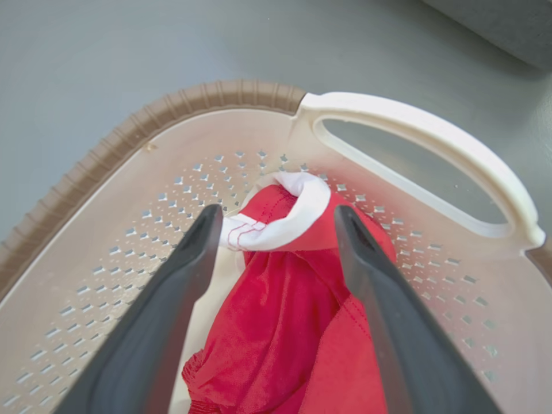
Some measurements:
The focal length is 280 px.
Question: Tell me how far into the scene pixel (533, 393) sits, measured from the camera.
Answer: It's about 13.5 centimeters away.

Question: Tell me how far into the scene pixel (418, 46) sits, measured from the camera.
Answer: It's about 30.8 centimeters away.

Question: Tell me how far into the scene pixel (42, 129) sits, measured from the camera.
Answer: It's about 26.2 centimeters away.

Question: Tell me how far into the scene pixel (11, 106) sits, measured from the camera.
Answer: It's about 26.4 centimeters away.

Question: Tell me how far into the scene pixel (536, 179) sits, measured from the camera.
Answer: It's about 30.8 centimeters away.

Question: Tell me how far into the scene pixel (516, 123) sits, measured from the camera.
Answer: It's about 31.5 centimeters away.

